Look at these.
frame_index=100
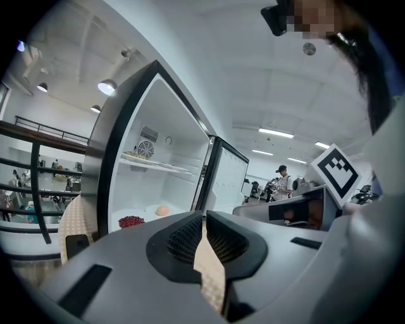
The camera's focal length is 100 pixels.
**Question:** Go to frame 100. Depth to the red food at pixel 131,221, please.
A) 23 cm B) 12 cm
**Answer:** A)

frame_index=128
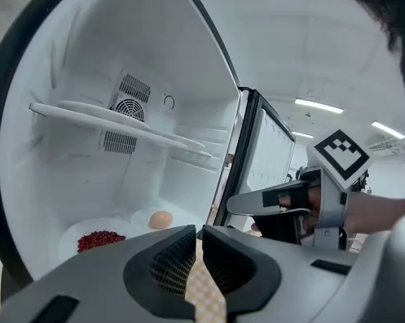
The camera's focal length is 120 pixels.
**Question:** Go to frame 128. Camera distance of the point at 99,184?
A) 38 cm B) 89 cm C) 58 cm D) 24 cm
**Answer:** D)

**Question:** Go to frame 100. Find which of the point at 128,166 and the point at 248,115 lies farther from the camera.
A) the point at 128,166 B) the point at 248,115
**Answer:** B)

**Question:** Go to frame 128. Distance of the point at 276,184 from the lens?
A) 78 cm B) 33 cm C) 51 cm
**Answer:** C)

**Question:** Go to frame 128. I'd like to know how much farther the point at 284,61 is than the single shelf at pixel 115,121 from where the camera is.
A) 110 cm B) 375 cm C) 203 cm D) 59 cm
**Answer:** C)

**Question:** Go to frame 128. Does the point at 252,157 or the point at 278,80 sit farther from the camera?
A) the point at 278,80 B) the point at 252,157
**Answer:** A)

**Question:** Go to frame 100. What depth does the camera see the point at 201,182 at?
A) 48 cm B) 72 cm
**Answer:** A)

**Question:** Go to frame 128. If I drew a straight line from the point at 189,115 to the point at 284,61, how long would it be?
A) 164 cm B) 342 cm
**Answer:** B)

